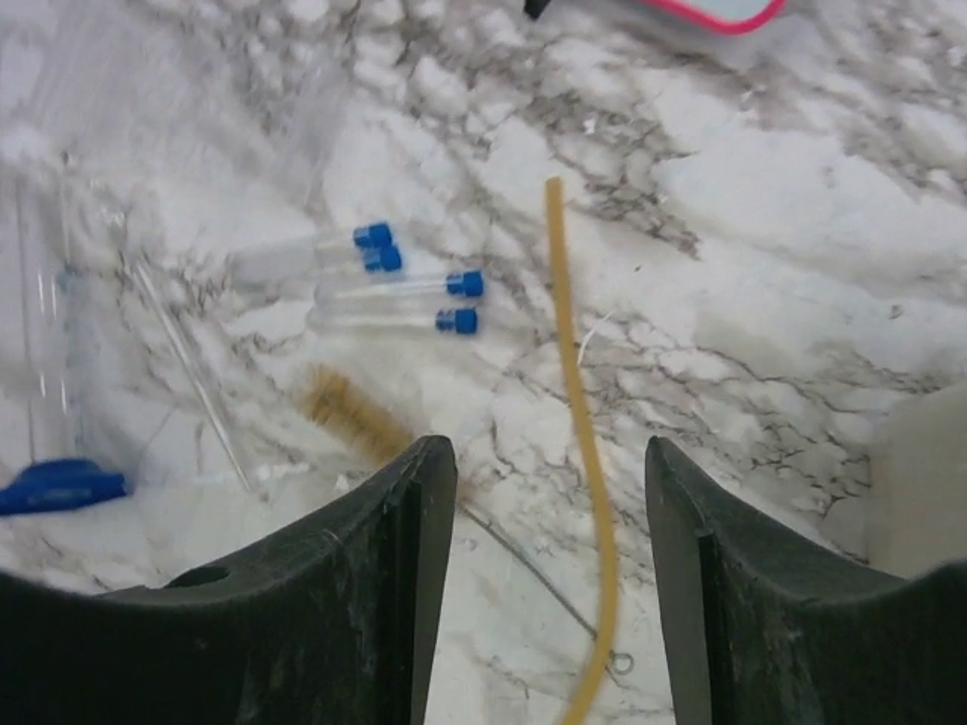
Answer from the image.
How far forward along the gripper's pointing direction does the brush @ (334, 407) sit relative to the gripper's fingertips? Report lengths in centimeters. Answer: About 11.1 cm.
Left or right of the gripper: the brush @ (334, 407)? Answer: My answer: left.
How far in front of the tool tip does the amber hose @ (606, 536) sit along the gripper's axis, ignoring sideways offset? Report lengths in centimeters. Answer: The amber hose @ (606, 536): 5.8 cm.
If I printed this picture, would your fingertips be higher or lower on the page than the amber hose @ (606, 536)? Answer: The fingertips are higher in the picture.
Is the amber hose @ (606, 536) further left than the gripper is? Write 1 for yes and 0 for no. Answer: 0
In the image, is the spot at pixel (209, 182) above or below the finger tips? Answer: The spot at pixel (209, 182) appears above the finger tips in the image.
